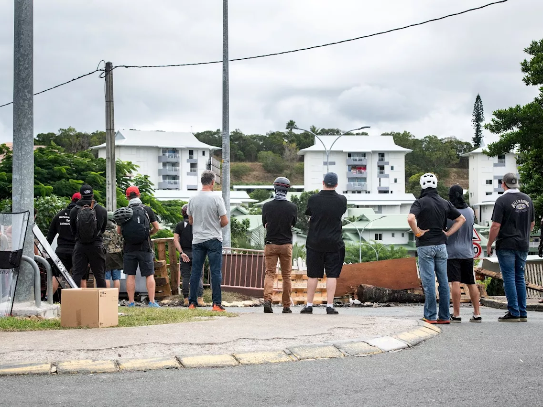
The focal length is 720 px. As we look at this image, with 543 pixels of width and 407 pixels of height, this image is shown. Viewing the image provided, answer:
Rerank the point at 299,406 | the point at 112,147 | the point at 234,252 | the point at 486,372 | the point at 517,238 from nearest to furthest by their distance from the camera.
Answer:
the point at 299,406 < the point at 486,372 < the point at 517,238 < the point at 234,252 < the point at 112,147

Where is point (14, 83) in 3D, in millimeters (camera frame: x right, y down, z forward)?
(-3377, -1571, 9467)

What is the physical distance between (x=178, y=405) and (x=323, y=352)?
2.31 meters

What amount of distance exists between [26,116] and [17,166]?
2.19 feet

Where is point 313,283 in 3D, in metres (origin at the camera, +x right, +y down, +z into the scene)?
(0.61, 1.15, 10.37)

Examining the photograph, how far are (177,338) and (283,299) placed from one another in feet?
13.5

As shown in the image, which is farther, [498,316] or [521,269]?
[498,316]

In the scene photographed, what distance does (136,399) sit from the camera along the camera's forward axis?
16.2 ft

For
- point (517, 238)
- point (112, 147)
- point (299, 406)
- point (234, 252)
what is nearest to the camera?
point (299, 406)

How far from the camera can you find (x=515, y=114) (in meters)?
19.8

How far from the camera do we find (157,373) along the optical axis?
19.3 ft

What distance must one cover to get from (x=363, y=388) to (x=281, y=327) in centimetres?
288

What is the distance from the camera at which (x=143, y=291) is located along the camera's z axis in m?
15.4

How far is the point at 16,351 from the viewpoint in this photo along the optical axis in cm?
636

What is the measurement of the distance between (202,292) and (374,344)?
25.9ft

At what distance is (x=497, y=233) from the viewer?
1003 cm

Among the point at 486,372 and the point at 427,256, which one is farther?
the point at 427,256

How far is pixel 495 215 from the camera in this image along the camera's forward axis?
9.96m

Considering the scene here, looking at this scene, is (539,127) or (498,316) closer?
(498,316)

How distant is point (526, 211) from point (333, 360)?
4797 mm

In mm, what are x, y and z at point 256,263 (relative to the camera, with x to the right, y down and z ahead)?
(-367, 1461, 17548)

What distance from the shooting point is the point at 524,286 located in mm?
10267

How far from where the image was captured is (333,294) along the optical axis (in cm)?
1038
